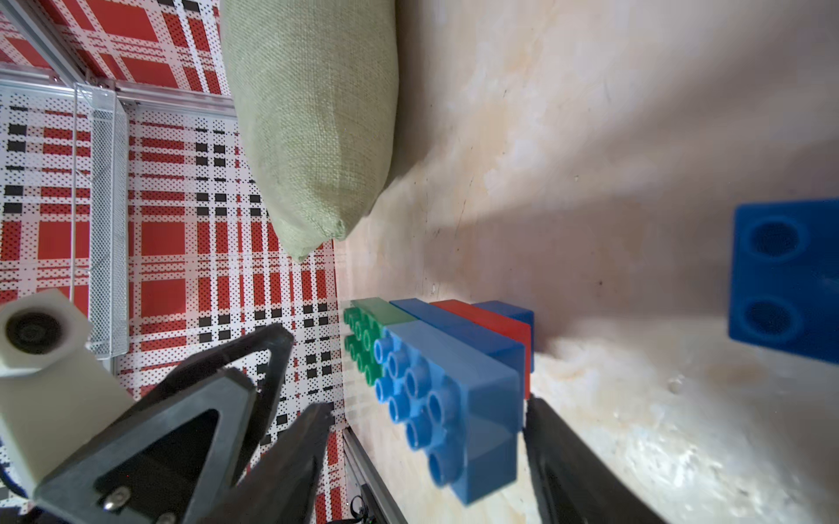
Query: If the blue block @ (447, 390) is ranked as more distant from the camera than the green brick @ (371, 313), is that ranking correct or wrong?
A. correct
B. wrong
Result: B. wrong
Query: If the camera faces along -z, as in OpenGL, which would have the smaller z coordinate, the green brick @ (371, 313) or the blue block @ (447, 390)?
A. the green brick
B. the blue block
Result: A. the green brick
